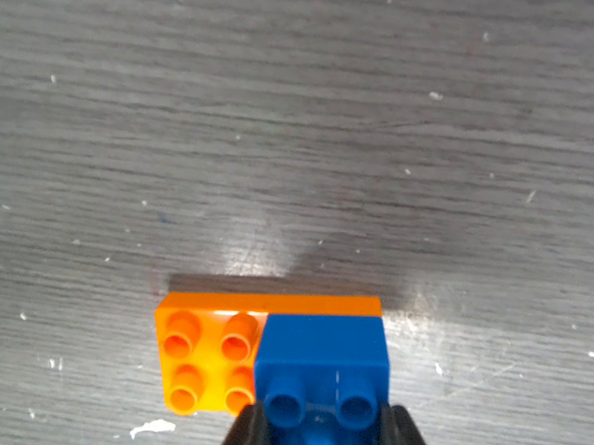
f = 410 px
Two claims: the orange brick located at (210, 327) is to the left of the blue square lego brick located at (323, 360), or the orange brick located at (210, 327) is to the right of the blue square lego brick located at (323, 360), from the camera's view. Which direction appears in the true claim: right or left?
[A] right [B] left
-> [B] left
After a 180-degree roll of the camera about its lens axis, is the orange brick located at (210, 327) pictured to the left or right of the blue square lego brick located at (323, 360)?
[A] right [B] left
-> [A] right
